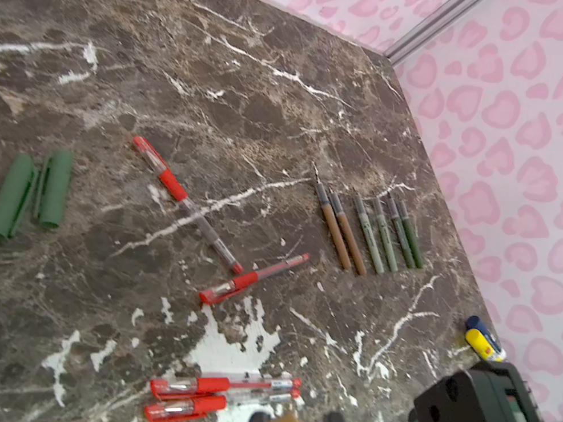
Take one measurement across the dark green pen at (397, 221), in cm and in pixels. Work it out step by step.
Actual span ≈ 11.7 cm
Edge pixels: (388, 194), (412, 267)
Span in the image = √((412 - 388)² + (267 - 194)²) = 77 px
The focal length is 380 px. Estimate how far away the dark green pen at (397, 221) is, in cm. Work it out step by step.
Distance = focal length × actual span / span in the image = 380 × 11.7 / 77 = 57.7 cm
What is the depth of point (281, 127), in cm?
50.8
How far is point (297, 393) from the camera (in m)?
0.37
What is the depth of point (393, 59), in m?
0.90
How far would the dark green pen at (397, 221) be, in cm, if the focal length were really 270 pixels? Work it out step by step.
Distance = focal length × actual span / span in the image = 270 × 11.7 / 77 = 41.0 cm
